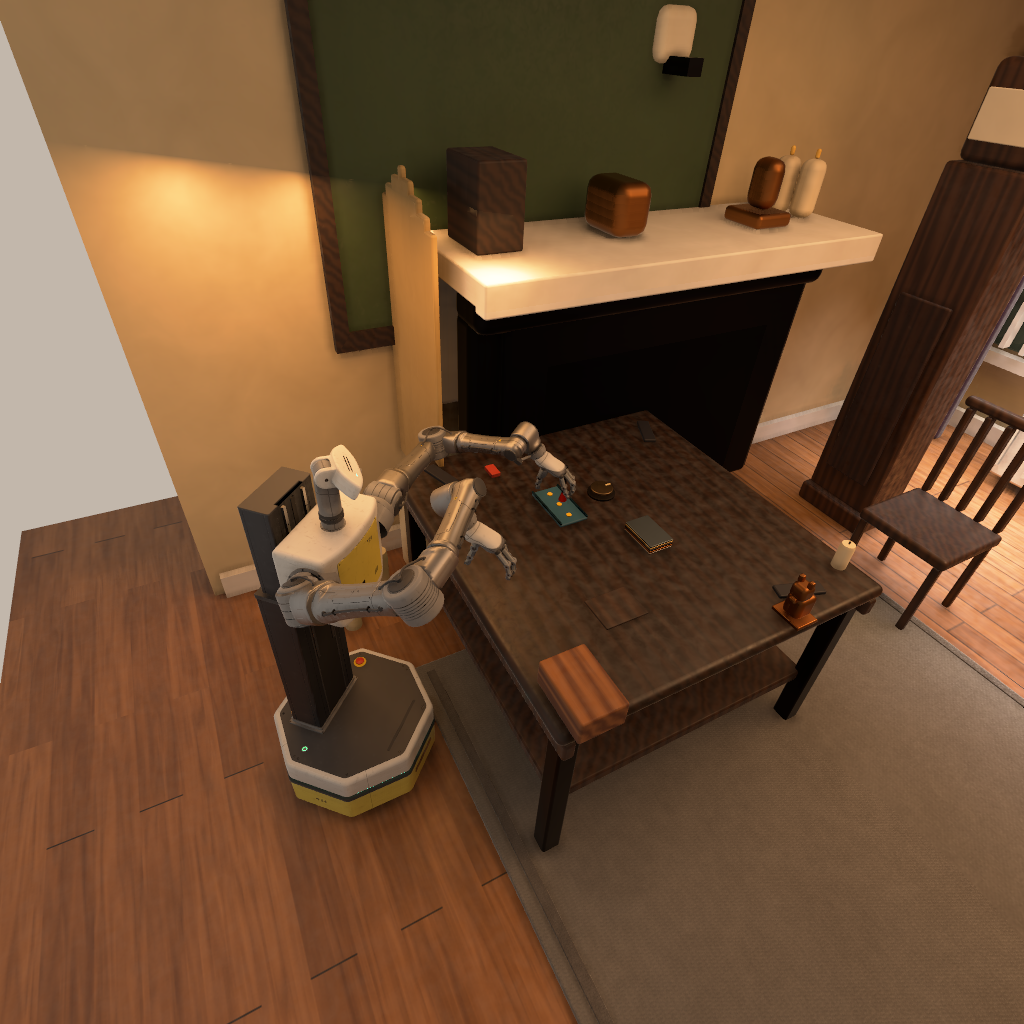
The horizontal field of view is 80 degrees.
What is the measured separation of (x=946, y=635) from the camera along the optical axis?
2.981 meters

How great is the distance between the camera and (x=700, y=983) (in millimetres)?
1827

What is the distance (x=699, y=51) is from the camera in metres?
2.513

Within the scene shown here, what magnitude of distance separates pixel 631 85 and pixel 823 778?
2.832 meters

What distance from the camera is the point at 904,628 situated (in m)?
2.971

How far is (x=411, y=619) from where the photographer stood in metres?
1.275

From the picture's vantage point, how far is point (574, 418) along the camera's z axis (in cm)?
277.3

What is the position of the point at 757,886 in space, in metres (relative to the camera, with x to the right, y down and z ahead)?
(0.819, 1.249, 2.042)

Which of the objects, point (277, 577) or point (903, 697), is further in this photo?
point (903, 697)

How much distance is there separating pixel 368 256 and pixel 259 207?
40.8cm

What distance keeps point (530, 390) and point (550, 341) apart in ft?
0.712

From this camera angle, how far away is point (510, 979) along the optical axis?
72.24 inches

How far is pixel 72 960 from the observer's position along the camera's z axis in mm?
1824

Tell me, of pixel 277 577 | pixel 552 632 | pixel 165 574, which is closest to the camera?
pixel 277 577

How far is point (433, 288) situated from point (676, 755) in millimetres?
1961

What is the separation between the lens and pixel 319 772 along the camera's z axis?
6.705 feet

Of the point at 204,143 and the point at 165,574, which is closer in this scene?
the point at 204,143

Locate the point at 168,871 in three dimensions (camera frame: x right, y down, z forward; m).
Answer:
(-1.134, 1.187, 2.022)

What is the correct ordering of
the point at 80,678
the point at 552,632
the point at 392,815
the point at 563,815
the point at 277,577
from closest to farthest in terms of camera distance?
the point at 277,577
the point at 552,632
the point at 563,815
the point at 392,815
the point at 80,678

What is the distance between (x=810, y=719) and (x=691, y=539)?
40.19 inches

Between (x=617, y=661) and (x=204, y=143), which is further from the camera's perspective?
(x=204, y=143)

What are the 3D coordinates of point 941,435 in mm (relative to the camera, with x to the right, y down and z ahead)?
(3162, -563, 4508)

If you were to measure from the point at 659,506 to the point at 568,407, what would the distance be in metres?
0.647
